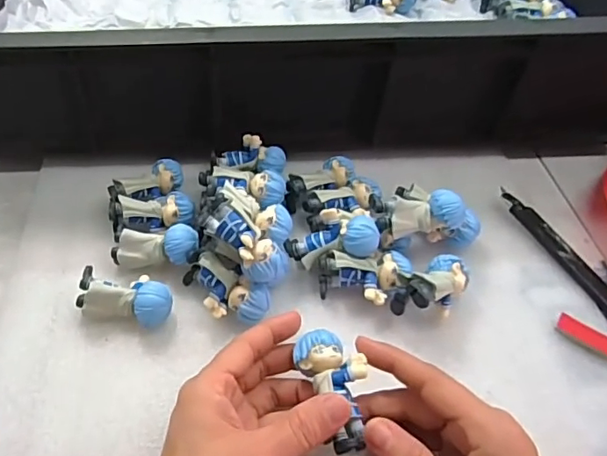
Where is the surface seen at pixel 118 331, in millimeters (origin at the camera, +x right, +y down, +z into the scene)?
(-124, 69, 338)

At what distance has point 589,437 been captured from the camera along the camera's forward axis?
333 millimetres

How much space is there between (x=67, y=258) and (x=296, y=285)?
17.1 centimetres

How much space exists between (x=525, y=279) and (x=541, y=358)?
0.062 metres

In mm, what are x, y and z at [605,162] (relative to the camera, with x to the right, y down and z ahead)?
(254, -59, 480)

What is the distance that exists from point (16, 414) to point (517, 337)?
0.316 meters

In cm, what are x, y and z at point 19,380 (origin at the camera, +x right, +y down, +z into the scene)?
(-17.8, 9.6, 31.1)

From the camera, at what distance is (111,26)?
1.531ft

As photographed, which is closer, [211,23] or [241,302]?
[241,302]

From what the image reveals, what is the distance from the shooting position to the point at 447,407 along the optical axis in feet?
0.892

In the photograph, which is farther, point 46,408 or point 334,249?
point 334,249

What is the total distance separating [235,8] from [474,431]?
16.46 inches

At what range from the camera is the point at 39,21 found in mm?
435

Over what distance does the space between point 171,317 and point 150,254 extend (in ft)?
0.155

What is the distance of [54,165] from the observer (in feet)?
1.401

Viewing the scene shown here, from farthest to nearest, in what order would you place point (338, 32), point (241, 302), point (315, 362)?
point (338, 32)
point (241, 302)
point (315, 362)

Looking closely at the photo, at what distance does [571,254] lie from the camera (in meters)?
0.404

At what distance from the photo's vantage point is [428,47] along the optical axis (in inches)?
15.15

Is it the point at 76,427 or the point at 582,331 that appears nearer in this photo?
the point at 76,427

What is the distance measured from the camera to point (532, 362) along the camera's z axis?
0.353 m

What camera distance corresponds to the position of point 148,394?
31.5cm

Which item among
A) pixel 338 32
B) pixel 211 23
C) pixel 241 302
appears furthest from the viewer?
pixel 211 23

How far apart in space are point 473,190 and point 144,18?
344mm
